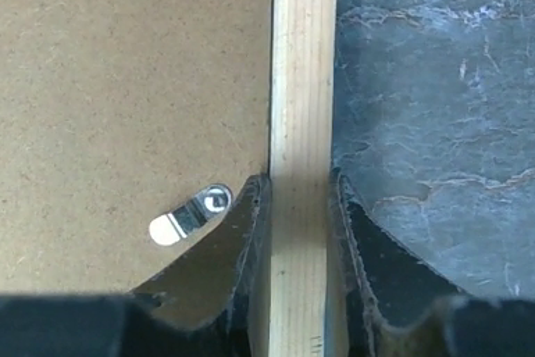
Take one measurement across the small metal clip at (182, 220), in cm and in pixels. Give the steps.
Actual span ≈ 2.4 cm
Edge pixels: (153, 238), (230, 191)
Apparent span = √((230 − 153)² + (238 − 191)²) = 90 px
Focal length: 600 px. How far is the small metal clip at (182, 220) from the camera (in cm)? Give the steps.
Depth = focal length × actual span / apparent span = 600 × 2.4 / 90 = 16.0 cm
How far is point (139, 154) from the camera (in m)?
0.161
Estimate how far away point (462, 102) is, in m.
0.163
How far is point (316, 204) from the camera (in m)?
0.159
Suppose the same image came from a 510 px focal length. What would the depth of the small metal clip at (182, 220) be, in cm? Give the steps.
Depth = focal length × actual span / apparent span = 510 × 2.4 / 90 = 13.6 cm
